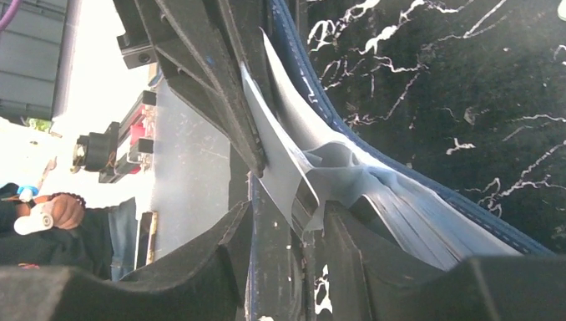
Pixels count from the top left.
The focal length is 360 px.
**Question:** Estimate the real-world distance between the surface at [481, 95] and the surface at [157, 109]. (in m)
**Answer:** 0.705 m

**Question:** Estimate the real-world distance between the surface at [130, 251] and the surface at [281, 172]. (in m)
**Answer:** 0.927 m

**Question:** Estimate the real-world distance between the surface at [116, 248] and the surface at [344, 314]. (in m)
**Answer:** 1.054 m

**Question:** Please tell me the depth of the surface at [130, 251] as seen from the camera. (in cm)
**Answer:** 94.5 cm

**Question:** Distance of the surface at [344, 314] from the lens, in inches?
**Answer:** 3.8 in

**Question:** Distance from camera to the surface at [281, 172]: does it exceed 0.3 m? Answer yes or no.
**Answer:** No

